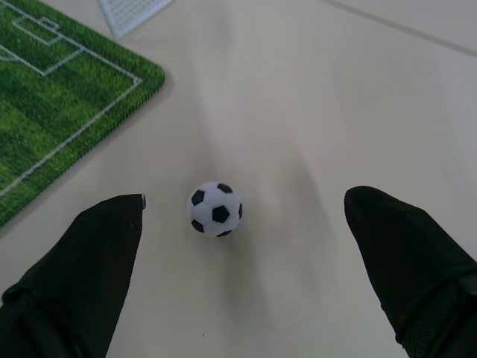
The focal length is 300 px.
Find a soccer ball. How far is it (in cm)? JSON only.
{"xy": [214, 205], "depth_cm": 12.8}
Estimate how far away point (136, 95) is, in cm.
18.0
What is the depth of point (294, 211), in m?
0.140
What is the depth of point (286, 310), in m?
0.118
